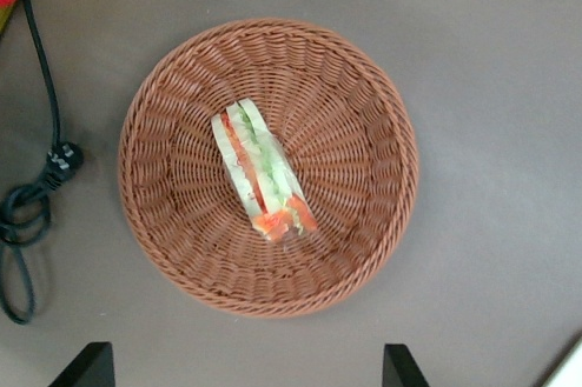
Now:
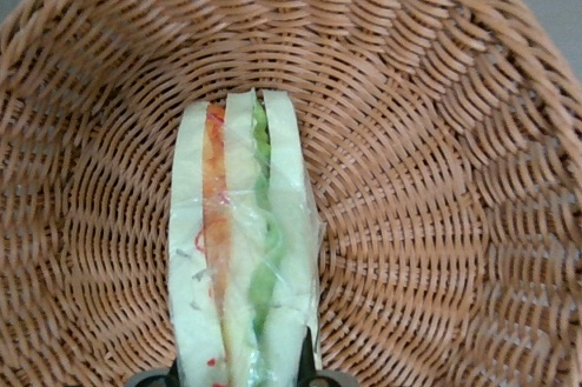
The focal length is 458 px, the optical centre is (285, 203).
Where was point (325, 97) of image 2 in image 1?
[270, 92]
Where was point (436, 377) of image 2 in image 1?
[364, 195]
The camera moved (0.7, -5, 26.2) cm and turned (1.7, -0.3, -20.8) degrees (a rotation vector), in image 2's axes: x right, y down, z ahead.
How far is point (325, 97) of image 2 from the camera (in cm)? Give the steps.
Same point in image 1: (270, 92)
Lens distortion: small
With the camera's turn undone = (270, 92) rotated by (-1.7, 0.3, 20.8) degrees = (310, 108)
Disparity in x = 310 - 325 = -15 px
Pixels from centre = 310 - 285 = 25 px
Depth = (focal length * move right - pixels from centre * move ahead) / disparity = (458 * 0.7 - 25 * 26.2) / (-15) = (320.6 - 655) / (-15) = -334.4 / (-15) = 22.3 cm
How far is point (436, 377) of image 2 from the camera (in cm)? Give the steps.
Same point in image 1: (364, 195)
Lens distortion: small
With the camera's turn undone = (364, 195) rotated by (-1.7, 0.3, 20.8) degrees = (362, 237)
Disparity in y = 237 - 377 = -140 px
Pixels from centre = 237 - 203 = 34 px
Depth = (focal length * move down - pixels from centre * move ahead) / disparity = (458 * (-5) - 34 * 26.2) / (-140) = (-2290 - 890.8) / (-140) = -3180.8 / (-140) = 22.7 cm
